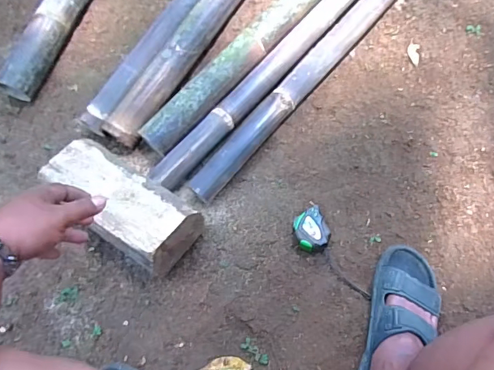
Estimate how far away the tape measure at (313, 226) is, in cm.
81.5
